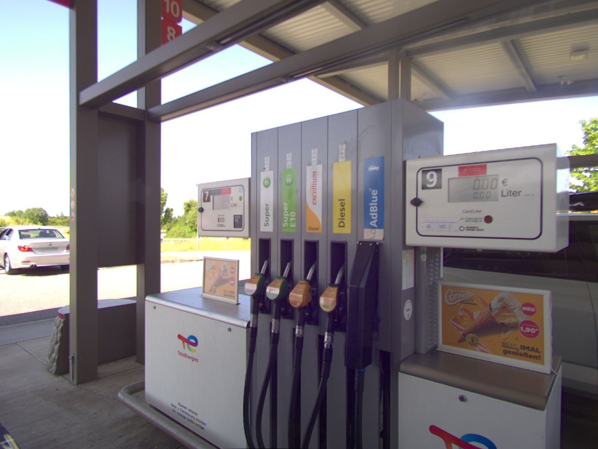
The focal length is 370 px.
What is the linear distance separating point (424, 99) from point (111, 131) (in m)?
3.32

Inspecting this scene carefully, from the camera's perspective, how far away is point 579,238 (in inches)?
49.0

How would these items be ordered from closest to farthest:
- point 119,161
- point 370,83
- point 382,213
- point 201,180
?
point 382,213, point 370,83, point 201,180, point 119,161

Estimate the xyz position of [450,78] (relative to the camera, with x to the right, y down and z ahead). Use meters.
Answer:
(0.59, -0.55, 1.50)

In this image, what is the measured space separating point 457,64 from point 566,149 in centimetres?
49

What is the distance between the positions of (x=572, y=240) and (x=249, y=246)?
2735 centimetres

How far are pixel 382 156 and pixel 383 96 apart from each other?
29cm

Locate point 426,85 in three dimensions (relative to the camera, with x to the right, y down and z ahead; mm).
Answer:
(518, -550, 1565)

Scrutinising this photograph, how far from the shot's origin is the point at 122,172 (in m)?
3.88

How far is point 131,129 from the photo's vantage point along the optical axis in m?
3.94

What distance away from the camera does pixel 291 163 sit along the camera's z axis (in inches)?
71.7

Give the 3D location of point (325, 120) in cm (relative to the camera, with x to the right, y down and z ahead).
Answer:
(12, -46, 169)

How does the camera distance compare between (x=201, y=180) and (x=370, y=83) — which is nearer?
(x=370, y=83)

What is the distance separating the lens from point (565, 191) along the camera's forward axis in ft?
4.27

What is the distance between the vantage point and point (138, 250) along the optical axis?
3.93m

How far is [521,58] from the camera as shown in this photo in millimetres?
1441

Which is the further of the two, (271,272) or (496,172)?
(271,272)

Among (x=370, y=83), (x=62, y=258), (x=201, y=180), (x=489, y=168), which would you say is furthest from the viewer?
(x=62, y=258)

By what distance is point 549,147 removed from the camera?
1.20m

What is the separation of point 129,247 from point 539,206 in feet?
12.4

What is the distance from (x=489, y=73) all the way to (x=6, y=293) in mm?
10043

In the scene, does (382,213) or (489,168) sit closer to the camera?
(489,168)

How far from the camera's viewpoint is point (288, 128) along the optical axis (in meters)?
2.02
